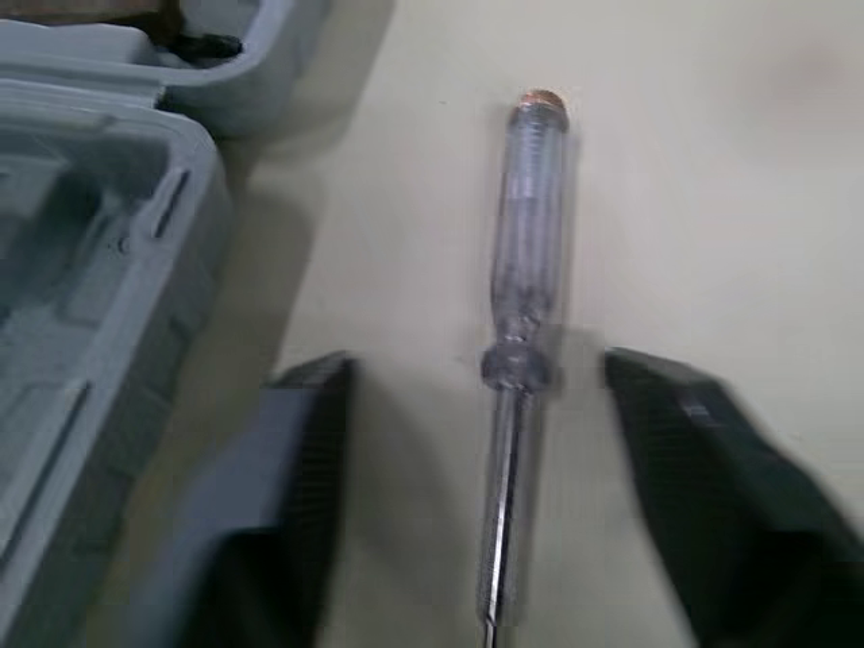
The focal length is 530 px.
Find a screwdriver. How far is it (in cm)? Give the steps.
Location: (517, 365)
Opposite edges: (482, 366), (550, 371)
Size in pixels = √((550 − 482)² + (371 − 366)²) = 68 px
Actual size ≈ 1.3 cm
Depth = focal length × actual size / size in pixels = 530 × 1.3 / 68 = 10.1 cm
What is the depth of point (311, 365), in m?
0.097
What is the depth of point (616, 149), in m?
0.120
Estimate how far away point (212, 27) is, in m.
0.129
